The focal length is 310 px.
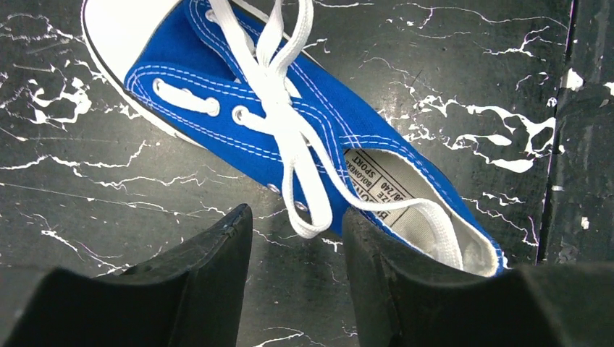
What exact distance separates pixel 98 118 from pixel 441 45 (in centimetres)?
23.4

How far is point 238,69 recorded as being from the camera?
0.510 feet

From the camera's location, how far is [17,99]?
0.21 metres

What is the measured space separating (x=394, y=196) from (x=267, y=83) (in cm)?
8.2

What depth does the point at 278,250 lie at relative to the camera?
0.20 meters

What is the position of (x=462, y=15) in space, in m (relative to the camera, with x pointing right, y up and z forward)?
(0.107, 0.107, 0.205)

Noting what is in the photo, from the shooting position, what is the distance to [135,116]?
20.8cm

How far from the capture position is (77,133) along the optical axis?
209 millimetres

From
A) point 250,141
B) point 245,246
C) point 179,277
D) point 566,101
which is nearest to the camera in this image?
point 179,277

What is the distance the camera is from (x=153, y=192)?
0.21m

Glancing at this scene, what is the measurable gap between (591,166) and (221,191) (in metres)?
0.24

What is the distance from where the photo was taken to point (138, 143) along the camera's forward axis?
0.21m

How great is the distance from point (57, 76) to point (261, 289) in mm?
199

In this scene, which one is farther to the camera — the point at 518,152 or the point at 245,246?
the point at 518,152

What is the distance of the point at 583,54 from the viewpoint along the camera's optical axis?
0.20 meters

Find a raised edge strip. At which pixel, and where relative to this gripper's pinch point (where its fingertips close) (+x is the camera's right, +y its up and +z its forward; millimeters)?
(561, 144), offset (173, 39, 53)

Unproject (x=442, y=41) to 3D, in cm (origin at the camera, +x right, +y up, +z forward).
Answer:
(9.3, 8.9, 20.5)

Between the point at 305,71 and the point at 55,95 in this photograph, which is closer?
the point at 305,71
